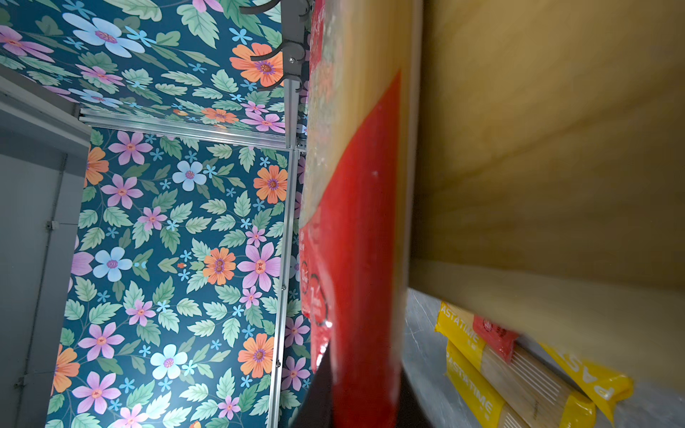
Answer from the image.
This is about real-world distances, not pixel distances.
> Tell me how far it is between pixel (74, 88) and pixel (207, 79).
roughly 13.1 inches
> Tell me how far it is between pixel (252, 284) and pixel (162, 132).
roughly 19.8 inches
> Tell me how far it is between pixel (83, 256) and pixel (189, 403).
roughly 18.9 inches
